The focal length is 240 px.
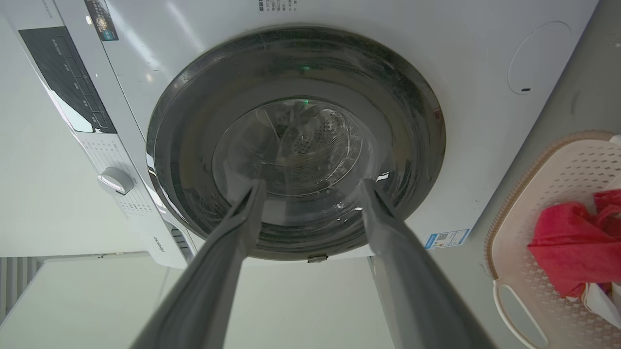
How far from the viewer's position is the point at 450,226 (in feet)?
2.025

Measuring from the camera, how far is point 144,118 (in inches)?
15.22

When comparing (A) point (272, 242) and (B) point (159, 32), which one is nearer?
(B) point (159, 32)

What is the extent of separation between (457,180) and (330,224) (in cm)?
29.4

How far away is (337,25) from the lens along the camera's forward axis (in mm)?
304

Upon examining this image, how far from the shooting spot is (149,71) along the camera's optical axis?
34.4 centimetres

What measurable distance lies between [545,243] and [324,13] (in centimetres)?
49.4

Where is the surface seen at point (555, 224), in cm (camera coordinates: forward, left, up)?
(37.0, -39.8, -8.5)

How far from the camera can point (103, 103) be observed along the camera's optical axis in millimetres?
377

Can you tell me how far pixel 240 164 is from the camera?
459 mm

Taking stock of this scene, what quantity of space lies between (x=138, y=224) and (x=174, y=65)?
1.284 ft

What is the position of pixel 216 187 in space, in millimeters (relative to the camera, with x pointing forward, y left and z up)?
(443, 171, -29)

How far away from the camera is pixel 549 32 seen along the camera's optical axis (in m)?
0.335

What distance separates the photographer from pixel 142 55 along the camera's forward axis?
0.333 m

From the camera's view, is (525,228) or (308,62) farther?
(525,228)

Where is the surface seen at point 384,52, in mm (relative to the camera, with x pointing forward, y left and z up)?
(302, -95, 152)

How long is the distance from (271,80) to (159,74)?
6.89 inches

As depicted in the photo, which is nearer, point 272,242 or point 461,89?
point 461,89

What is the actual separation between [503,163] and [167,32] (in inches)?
25.59

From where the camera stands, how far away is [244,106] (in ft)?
1.090

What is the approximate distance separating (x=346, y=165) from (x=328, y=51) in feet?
0.858
